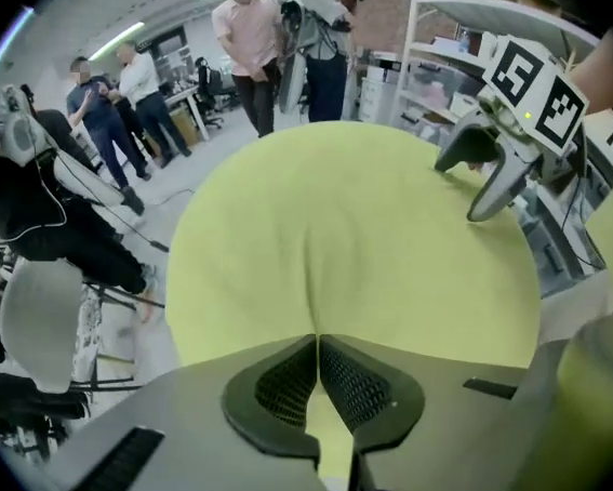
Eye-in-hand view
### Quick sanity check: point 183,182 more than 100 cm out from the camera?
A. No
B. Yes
B

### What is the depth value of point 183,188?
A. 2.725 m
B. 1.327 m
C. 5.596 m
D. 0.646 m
B

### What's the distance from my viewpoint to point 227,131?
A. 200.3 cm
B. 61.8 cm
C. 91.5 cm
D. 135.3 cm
A

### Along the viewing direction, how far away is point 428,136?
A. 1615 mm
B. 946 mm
B

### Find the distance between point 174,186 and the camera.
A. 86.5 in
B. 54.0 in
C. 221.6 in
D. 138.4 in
B

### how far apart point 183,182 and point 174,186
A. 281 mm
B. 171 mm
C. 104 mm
C

